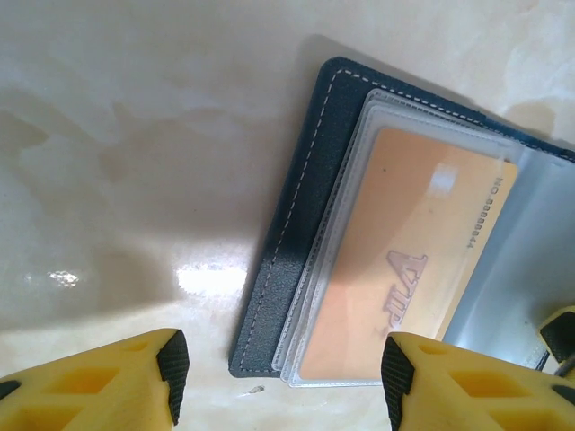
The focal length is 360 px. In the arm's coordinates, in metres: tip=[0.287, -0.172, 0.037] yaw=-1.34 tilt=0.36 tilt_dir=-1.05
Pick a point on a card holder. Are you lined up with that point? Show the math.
Card holder: pixel (289, 243)
Going straight down, the gripper lands at: (260, 302)
Error right in the picture ≈ 0.010 m
Error up in the picture ≈ 0.019 m
Picture right, in the arm's axes = (cos(yaw), sin(yaw)) = (cos(-1.34), sin(-1.34)) = (0.229, -0.973)
Picture up, in the arm's axes = (-sin(yaw), cos(yaw)) = (0.973, 0.229)
Move = error right × picture right + error up × picture up = 0.010 × (0.229, -0.973) + 0.019 × (0.973, 0.229) = (0.021, -0.005) m
Goal = tip + move = (0.287, -0.172) + (0.021, -0.005) = (0.308, -0.177) m
Length of the move = √(0.021² + (-0.005)²) = 0.022 m
Lined up (within 0.02 m)? 0.022 ≥ 0.02, so no
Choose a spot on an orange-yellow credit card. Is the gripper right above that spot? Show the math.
Orange-yellow credit card: pixel (409, 277)
Going straight down, the gripper lands at: (260, 302)
Error right in the picture ≈ 0.048 m
Error up in the picture ≈ 0.006 m
Picture right, in the arm's axes = (cos(yaw), sin(yaw)) = (cos(-1.34), sin(-1.34)) = (0.229, -0.973)
Picture up, in the arm's axes = (-sin(yaw), cos(yaw)) = (0.973, 0.229)
Move = error right × picture right + error up × picture up = 0.048 × (0.229, -0.973) + 0.006 × (0.973, 0.229) = (0.017, -0.045) m
Goal = tip + move = (0.287, -0.172) + (0.017, -0.045) = (0.304, -0.217) m
Length of the move = √(0.017² + (-0.045)²) = 0.048 m
Lined up (within 0.02 m)? 0.048 ≥ 0.02, so no
